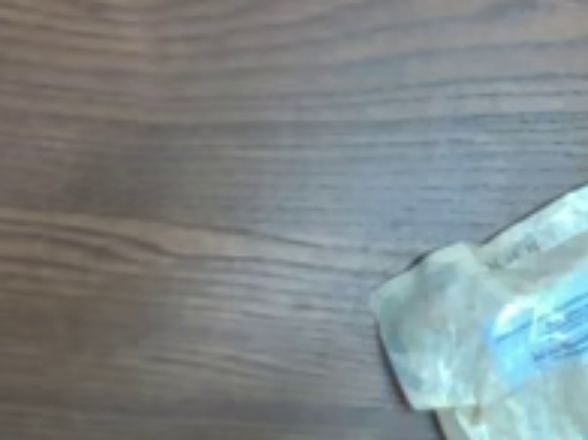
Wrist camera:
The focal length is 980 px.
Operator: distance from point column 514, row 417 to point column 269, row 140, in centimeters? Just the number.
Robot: 16.1
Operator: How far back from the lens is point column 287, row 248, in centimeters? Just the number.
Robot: 43.5
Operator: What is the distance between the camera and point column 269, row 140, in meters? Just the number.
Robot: 0.439
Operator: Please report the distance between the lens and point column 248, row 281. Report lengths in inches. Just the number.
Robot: 17.0
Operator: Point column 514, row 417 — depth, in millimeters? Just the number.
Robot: 422
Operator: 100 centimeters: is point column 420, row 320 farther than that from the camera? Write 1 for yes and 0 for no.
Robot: 0
